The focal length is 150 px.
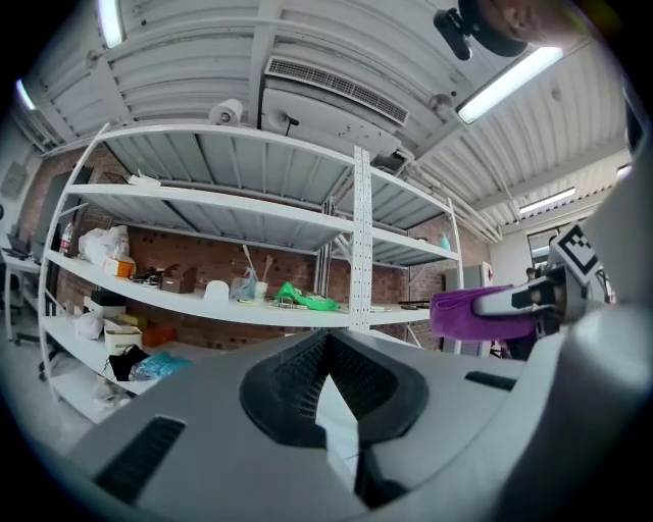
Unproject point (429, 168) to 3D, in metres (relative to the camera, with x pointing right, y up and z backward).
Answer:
(1.517, 1.316, -1.843)

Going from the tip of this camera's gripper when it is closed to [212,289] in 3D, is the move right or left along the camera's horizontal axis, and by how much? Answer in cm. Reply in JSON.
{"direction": "left", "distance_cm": 45.4}

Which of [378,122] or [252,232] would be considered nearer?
[252,232]

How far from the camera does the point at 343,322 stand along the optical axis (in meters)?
0.60

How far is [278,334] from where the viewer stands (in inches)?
43.54

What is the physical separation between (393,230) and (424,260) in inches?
21.11

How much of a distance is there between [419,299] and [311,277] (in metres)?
1.39

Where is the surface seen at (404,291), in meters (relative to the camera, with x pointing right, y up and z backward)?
(0.889, -0.384, -1.620)

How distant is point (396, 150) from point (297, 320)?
1.86 metres

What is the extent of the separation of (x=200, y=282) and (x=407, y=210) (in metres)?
1.82

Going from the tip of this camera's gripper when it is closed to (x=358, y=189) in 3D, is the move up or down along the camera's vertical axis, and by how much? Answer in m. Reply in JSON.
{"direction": "up", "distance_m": 0.418}

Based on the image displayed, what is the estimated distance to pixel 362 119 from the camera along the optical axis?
3.615 feet

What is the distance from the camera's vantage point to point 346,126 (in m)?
1.17

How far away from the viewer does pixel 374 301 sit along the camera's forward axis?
4.789 feet

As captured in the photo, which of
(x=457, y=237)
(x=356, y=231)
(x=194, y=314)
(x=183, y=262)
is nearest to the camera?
(x=194, y=314)

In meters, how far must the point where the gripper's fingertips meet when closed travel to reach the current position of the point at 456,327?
0.18

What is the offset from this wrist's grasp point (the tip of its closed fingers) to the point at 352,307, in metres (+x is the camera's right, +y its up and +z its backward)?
(0.103, -0.159, -0.520)

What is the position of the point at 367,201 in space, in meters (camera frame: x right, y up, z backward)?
(0.220, 0.299, -0.776)

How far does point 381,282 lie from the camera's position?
1523 millimetres

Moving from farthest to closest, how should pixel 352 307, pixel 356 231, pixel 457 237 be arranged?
pixel 457 237, pixel 356 231, pixel 352 307

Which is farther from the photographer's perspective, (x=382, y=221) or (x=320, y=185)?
(x=382, y=221)

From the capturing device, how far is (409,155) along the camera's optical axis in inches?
57.61

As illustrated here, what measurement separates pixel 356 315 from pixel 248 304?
1.491 ft

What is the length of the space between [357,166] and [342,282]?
0.94 meters

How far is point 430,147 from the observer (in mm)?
1372

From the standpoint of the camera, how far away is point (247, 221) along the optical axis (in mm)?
784
